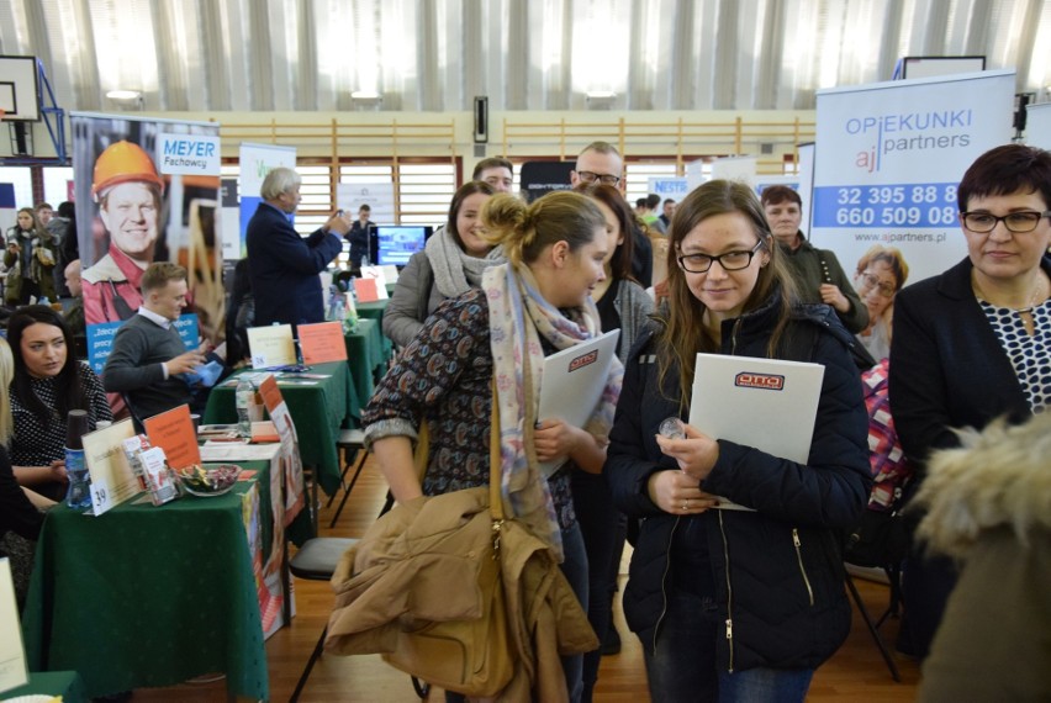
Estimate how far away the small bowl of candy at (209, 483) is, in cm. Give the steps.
Edges: (178, 479), (239, 477)
Real size ~ 17.7 cm
Apparent size = sqrt((239 - 178)**2 + (479 - 477)**2) = 61 px
Focal length ~ 810 px
Depth = focal length * real size / apparent size = 810 * 17.7 / 61 = 235.0 cm
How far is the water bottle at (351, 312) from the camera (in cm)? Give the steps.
Edges: (351, 291), (350, 332)
Real size ~ 28.1 cm
Apparent size = sqrt((351 - 350)**2 + (332 - 291)**2) = 41 px
Depth = focal length * real size / apparent size = 810 * 28.1 / 41 = 555.1 cm
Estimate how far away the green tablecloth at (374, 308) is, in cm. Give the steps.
Edges: (355, 306), (387, 305)
Real size ~ 27.8 cm
Apparent size = sqrt((387 - 355)**2 + (306 - 305)**2) = 32 px
Depth = focal length * real size / apparent size = 810 * 27.8 / 32 = 703.7 cm
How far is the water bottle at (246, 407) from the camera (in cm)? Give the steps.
Edges: (244, 376), (246, 438)
Real size ~ 22.3 cm
Apparent size = sqrt((246 - 244)**2 + (438 - 376)**2) = 62 px
Depth = focal length * real size / apparent size = 810 * 22.3 / 62 = 291.3 cm
